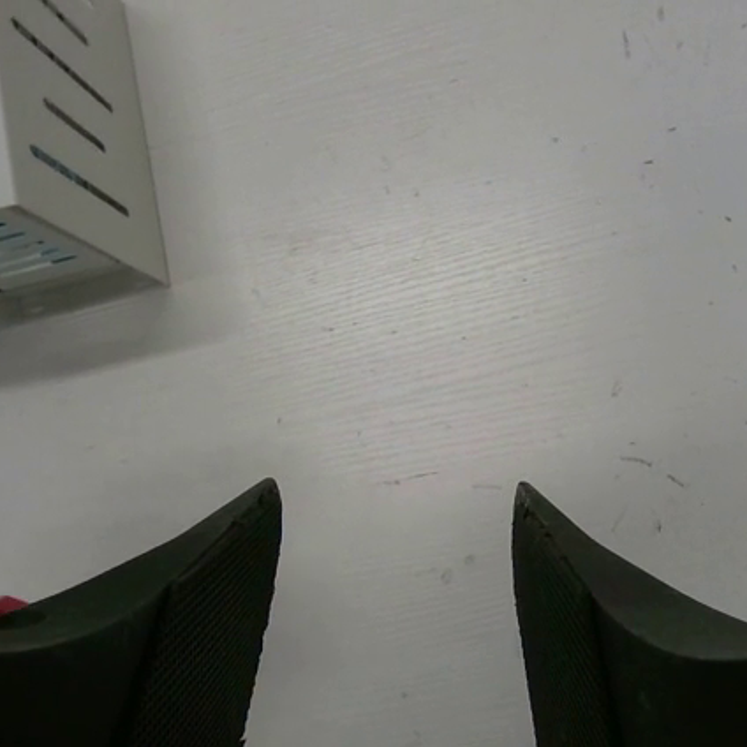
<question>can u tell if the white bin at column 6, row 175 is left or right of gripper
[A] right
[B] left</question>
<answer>B</answer>
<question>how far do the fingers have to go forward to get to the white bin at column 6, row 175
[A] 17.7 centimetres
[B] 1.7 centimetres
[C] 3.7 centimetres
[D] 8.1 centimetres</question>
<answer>A</answer>
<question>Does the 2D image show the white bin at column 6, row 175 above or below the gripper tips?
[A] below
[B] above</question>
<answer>B</answer>
